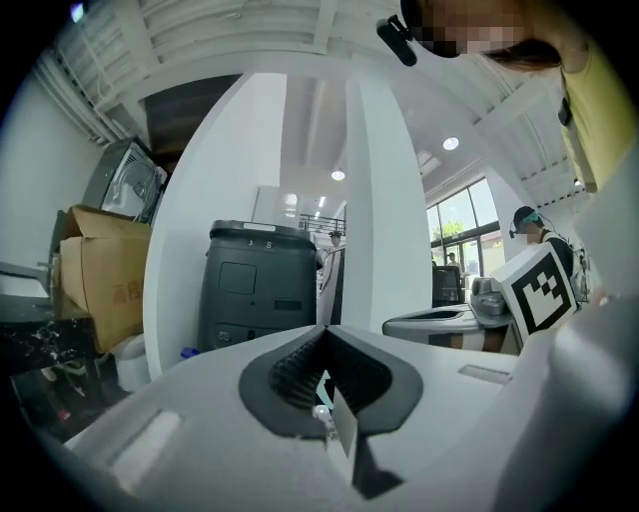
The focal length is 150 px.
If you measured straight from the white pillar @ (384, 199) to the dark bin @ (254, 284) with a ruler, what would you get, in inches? About 22.3 in apart.
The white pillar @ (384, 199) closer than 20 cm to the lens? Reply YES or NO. NO
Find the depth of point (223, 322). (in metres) The camera is 0.529 m from point (223, 322).
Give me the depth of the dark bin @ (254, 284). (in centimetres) 58.2 cm.
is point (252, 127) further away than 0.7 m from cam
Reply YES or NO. YES
